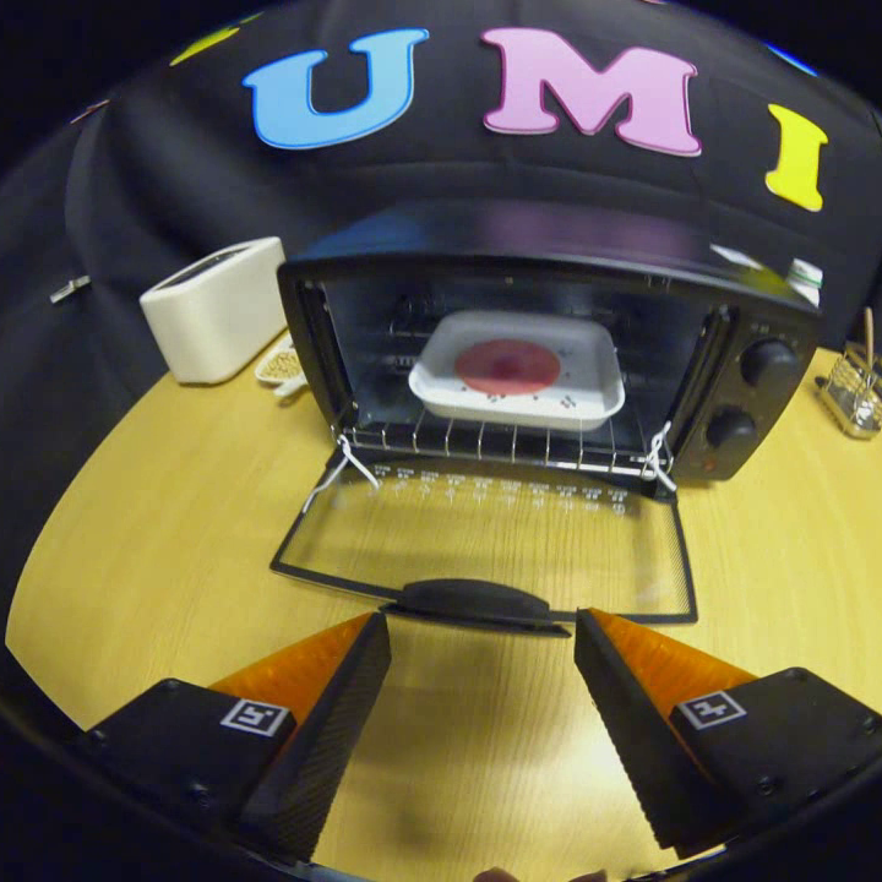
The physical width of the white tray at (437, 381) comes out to 14.6 centimetres.
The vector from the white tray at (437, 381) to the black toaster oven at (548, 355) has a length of 8.6 centimetres.
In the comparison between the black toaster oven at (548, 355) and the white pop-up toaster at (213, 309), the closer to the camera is the black toaster oven.
